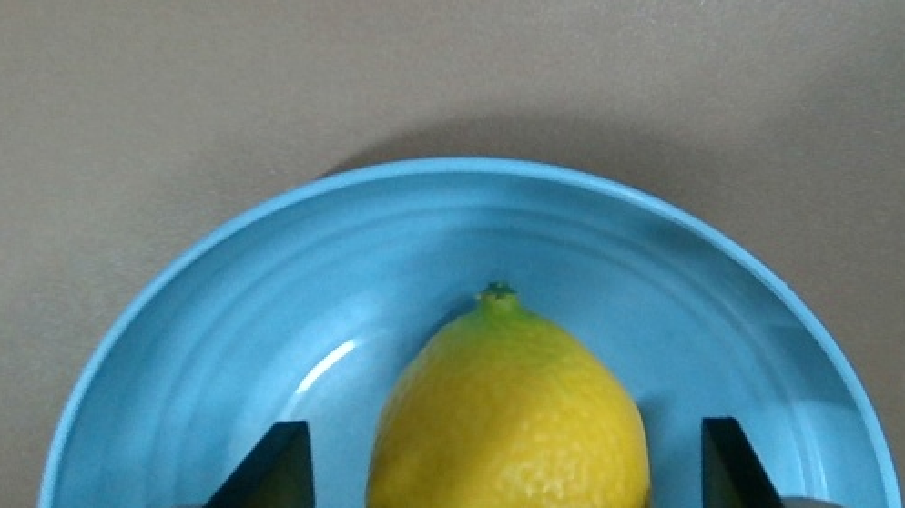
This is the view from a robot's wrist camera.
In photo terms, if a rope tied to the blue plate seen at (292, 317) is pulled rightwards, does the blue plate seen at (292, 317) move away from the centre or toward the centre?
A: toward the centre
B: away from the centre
A
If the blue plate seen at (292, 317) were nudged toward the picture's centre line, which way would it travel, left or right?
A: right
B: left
A
